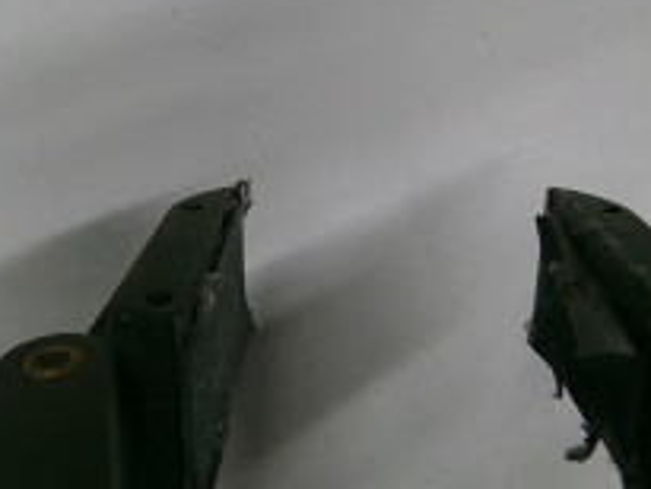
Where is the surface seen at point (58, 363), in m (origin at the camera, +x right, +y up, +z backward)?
(-0.027, -0.012, -0.070)

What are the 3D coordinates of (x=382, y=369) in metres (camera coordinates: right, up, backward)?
(0.010, -0.022, -0.124)

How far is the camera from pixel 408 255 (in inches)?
5.12

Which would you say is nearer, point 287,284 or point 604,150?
point 287,284

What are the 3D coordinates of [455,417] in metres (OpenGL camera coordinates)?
(0.023, -0.031, -0.125)

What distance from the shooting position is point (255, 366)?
0.387 ft

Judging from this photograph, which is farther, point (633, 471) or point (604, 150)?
point (604, 150)

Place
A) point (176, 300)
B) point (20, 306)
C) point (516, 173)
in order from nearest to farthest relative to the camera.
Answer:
point (176, 300) < point (20, 306) < point (516, 173)

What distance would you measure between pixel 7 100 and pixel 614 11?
0.135 meters

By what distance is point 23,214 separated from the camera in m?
0.113

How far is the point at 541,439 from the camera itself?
12.8 cm

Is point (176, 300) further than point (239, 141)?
No

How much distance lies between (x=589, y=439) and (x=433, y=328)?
3.5cm

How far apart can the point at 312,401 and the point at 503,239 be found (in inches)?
1.96

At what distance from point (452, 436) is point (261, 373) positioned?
36 mm

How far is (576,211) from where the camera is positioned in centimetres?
9.1

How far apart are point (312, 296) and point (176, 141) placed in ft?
0.122

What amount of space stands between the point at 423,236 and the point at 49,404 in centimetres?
8.3

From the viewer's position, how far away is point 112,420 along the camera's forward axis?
0.205 ft

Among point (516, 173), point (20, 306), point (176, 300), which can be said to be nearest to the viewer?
point (176, 300)

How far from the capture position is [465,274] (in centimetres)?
13.2

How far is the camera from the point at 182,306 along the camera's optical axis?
2.86 inches

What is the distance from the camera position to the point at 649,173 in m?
0.151
